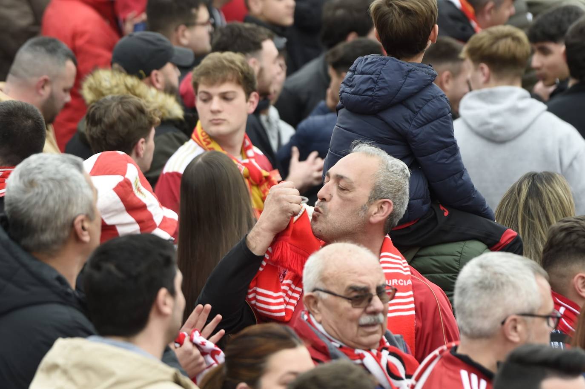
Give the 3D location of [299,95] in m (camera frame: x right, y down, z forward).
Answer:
(0.06, -0.91, 16.69)

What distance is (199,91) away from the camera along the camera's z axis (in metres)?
12.4

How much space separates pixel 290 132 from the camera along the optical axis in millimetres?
15727

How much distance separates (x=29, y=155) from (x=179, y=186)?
8.65 feet

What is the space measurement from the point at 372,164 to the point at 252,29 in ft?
20.6

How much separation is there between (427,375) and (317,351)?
0.46 meters

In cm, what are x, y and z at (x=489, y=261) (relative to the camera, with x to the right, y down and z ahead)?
(75, 26, 692)

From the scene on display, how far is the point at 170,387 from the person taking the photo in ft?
19.1

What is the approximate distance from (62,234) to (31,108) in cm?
219

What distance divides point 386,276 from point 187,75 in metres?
6.85

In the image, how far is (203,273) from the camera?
29.4 feet

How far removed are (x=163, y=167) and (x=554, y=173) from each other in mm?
3023

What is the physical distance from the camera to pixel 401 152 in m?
9.12

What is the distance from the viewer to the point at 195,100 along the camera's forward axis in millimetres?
13133

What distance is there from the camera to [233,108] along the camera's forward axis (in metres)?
12.2

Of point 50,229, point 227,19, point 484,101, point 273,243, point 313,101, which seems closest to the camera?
point 50,229

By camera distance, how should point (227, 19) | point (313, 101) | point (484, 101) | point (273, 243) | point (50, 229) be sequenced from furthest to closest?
1. point (227, 19)
2. point (313, 101)
3. point (484, 101)
4. point (273, 243)
5. point (50, 229)

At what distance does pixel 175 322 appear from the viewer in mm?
6305

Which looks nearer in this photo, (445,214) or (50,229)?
(50,229)

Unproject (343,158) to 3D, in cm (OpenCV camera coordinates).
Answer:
(25, -17, 882)

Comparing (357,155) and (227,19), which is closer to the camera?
(357,155)

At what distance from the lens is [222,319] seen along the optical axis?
8273mm

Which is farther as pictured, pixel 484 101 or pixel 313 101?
pixel 313 101
